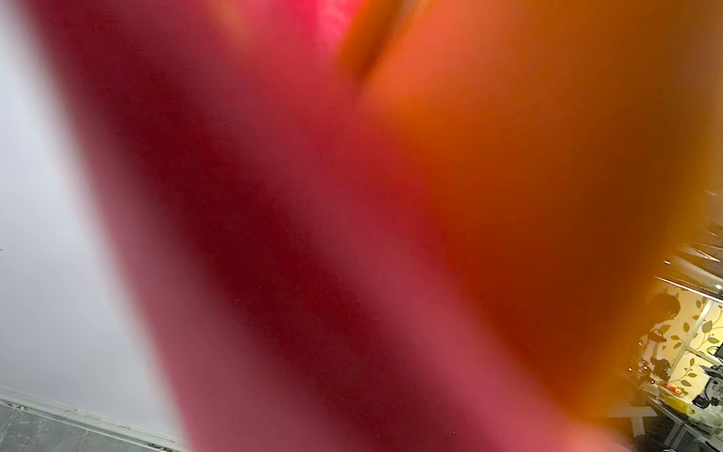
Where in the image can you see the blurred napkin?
[277, 262]

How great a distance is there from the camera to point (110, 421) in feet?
2.202

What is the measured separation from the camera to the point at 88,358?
666mm

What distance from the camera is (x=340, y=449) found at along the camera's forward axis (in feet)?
0.266

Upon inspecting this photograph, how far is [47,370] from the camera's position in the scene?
2.160ft

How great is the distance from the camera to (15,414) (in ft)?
1.947

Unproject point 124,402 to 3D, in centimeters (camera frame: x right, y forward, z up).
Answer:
(-42.9, 68.2, -30.0)

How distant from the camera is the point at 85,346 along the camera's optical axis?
664 millimetres

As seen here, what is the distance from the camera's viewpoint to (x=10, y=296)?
636 millimetres

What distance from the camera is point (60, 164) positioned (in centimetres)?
61.9

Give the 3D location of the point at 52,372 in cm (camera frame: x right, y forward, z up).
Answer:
(-54.0, 66.0, -24.0)
